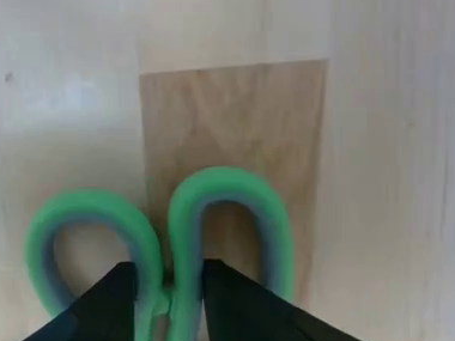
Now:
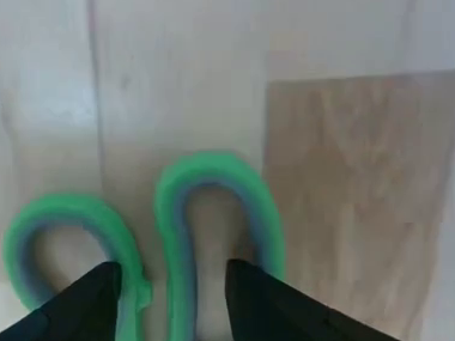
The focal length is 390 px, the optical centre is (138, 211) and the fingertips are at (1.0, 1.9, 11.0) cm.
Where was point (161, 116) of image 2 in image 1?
[45, 108]
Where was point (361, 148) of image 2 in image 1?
[234, 136]
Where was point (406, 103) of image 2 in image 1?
[269, 91]
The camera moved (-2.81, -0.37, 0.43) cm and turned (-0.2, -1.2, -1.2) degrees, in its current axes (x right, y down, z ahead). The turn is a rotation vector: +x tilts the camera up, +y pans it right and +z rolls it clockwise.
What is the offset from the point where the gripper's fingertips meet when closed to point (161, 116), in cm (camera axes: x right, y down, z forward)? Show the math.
In image 1: (45, 108)
Lens distortion: small
Without the rotation = (45, 108) rotated by (0.2, 1.2, 1.2) degrees = (56, 105)
Disparity in x = 56 − 161 = -105 px
Pixels from centre = 56 − 138 = -82 px
Depth = (focal length × move right − pixels from centre × move ahead) / disparity = (390 × (-2.81) − (-82) × 0.43) / (-105) = (-1095.9 − (-35.26)) / (-105) = -1060.64 / (-105) = 10.1 cm
Right of the camera = (x − centre x) × depth / focal length = (161 − 138) × 10.1 / 390 = 0.6 cm
Down from the camera = (y − centre y) × depth / focal length = (116 − 211) × 10.1 / 390 = -2.5 cm
Offset = (right, down, depth) − fingertips = (0.6, -2.5, 10.1) − (1.0, 1.9, 11.0) = (-0.4, -4.4, -0.9) cm
If I closed now, would that point be between the fingertips? no
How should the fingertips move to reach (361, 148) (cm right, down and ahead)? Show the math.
In image 1: (234, 136)
Lens distortion: small
Without the rotation = (234, 136) rotated by (0.2, 1.2, 1.2) degrees = (244, 136)
Disparity in x = 244 − 361 = -117 px
Pixels from centre = 244 − 138 = 106 px
Depth = (focal length × move right − pixels from centre × move ahead) / disparity = (390 × (-2.81) − 106 × 0.43) / (-117) = (-1095.9 − 45.58) / (-117) = -1141.48 / (-117) = 9.8 cm
Right of the camera = (x − centre x) × depth / focal length = (361 − 138) × 9.8 / 390 = 5.6 cm
Down from the camera = (y − centre y) × depth / focal length = (148 − 211) × 9.8 / 390 = -1.6 cm
Offset = (right, down, depth) − fingertips = (5.6, -1.6, 9.8) − (1.0, 1.9, 11.0) = (4.6, -3.5, -1.2) cm
If I closed now, would that point be between the fingertips? no
